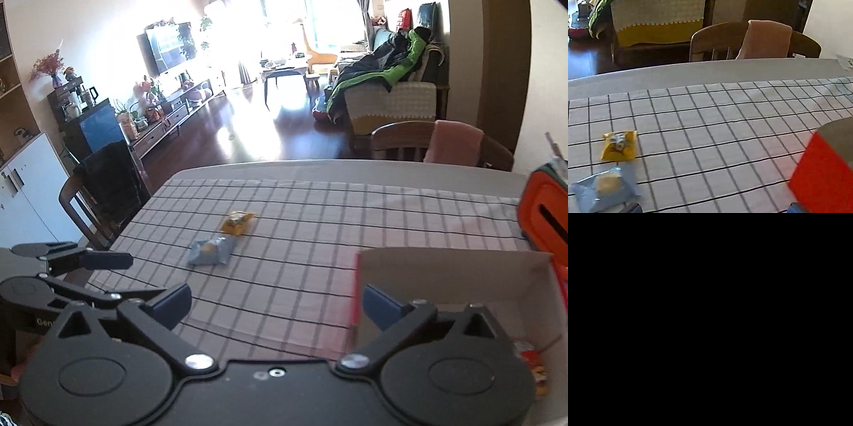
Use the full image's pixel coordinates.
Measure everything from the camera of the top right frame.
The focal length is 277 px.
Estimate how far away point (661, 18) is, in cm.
177.1
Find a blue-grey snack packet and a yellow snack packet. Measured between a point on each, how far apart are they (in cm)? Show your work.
Blue-grey snack packet: at (606, 188), depth ≈ 32.4 cm
Yellow snack packet: at (619, 145), depth ≈ 37.5 cm
Offset across the image ≈ 5.2 cm
Depth offset = 37.5 - 32.4 = 5.1 cm
Distance = sqrt(offset across the image^2 + depth offset^2) = sqrt(5.2^2 + 5.1^2) = 7.3 cm
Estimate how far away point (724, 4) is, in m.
2.06
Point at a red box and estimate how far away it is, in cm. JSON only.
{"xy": [833, 187], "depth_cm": 31.1}
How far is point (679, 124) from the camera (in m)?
0.46
